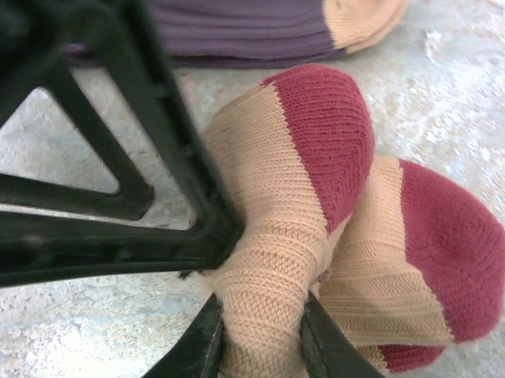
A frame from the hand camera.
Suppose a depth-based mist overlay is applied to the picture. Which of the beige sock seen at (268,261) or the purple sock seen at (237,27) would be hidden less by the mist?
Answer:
the beige sock
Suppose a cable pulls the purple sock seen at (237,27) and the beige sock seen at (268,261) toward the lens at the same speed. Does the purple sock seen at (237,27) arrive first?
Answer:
no
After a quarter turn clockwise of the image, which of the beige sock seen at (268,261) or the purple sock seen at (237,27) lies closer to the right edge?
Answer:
the purple sock
